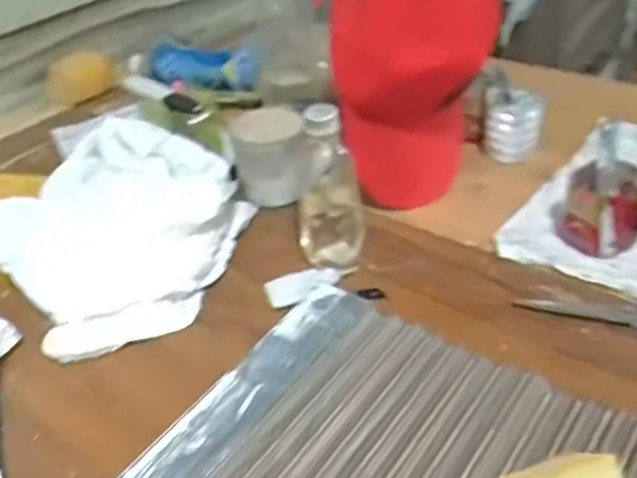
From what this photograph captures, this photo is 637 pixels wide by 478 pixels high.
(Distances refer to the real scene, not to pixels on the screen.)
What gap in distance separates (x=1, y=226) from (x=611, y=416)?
1.920 feet

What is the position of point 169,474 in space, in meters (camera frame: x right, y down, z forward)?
(-0.105, 0.165, 0.469)

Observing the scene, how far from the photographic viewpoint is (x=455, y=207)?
790 mm

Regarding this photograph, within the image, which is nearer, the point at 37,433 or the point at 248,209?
the point at 37,433

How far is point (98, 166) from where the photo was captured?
2.375 feet

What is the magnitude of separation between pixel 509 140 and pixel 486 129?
41 millimetres

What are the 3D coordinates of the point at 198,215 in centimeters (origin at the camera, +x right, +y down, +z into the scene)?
(-12.4, -2.4, 70.3)

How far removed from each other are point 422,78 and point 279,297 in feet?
0.920

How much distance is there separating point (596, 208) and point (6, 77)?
3.054 feet

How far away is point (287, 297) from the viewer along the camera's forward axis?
0.650 m

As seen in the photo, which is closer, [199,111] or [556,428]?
[556,428]

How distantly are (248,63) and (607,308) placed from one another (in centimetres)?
65.5

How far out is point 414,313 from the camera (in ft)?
2.109

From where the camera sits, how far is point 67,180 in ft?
2.390

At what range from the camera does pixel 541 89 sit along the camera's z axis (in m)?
1.082

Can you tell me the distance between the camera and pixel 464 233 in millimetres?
751

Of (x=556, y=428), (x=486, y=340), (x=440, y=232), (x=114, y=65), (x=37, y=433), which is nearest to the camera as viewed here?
(x=556, y=428)

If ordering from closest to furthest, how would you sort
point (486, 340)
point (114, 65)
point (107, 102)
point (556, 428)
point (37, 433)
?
point (556, 428) < point (37, 433) < point (486, 340) < point (107, 102) < point (114, 65)

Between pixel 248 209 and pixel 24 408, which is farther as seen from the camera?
pixel 248 209

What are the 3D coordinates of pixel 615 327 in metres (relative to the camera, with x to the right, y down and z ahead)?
(0.259, 0.077, 0.603)

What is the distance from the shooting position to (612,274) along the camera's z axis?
671 mm

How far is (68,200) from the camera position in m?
0.711

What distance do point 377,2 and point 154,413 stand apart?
0.433 metres
